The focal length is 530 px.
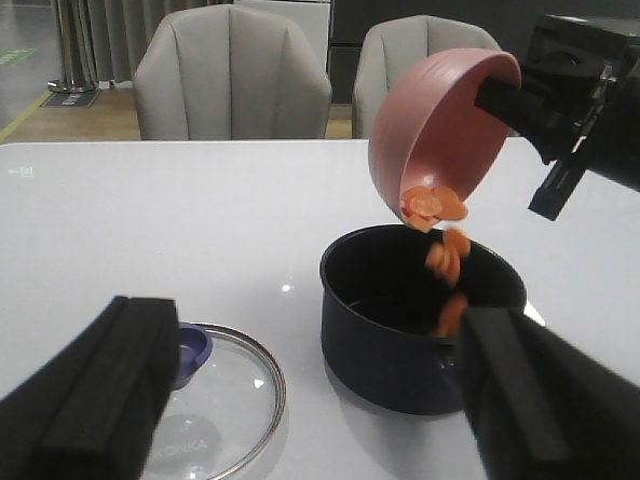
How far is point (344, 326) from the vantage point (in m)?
0.413

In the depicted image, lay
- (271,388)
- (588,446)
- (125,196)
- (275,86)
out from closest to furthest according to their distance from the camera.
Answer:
(588,446), (271,388), (125,196), (275,86)

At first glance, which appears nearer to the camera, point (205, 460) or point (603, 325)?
point (205, 460)

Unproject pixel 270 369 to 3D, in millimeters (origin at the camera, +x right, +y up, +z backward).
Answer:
(-42, -110, -457)

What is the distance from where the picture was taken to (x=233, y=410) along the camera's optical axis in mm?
423

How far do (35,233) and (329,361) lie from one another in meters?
0.403

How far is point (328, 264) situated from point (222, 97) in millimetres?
1014

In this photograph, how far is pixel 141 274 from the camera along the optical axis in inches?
22.62

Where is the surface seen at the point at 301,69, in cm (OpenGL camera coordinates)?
(-4.6, 42.8, -131.0)

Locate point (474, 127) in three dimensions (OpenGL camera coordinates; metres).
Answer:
(0.120, 0.087, -0.407)

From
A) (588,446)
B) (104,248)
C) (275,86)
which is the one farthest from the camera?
(275,86)

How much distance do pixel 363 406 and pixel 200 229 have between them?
0.331 meters

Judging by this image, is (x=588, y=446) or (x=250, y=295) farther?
(x=250, y=295)

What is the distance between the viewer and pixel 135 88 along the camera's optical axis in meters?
1.219

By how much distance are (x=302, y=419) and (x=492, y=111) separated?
27.3cm

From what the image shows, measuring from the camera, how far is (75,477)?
7.3 centimetres

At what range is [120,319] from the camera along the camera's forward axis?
9.6cm

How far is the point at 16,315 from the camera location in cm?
50.7

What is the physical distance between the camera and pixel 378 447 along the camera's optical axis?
40.1cm

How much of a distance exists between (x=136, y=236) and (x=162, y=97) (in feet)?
2.358

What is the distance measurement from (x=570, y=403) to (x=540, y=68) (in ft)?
1.106

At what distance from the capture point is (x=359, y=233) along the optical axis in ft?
1.646

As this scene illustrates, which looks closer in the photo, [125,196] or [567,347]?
[567,347]
